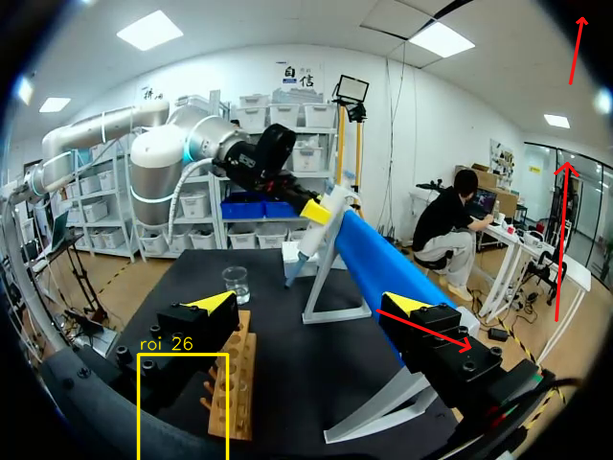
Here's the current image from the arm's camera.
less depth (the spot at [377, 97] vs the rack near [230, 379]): the rack near [230, 379]
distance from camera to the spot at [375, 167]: 2.41 metres
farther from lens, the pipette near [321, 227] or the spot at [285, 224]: the spot at [285, 224]
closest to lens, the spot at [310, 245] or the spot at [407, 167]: the spot at [310, 245]
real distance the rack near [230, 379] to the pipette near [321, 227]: 0.27 metres
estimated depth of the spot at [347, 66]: 1.94 metres
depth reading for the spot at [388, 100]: 2.13 metres
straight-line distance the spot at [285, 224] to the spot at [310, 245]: 1.99 metres
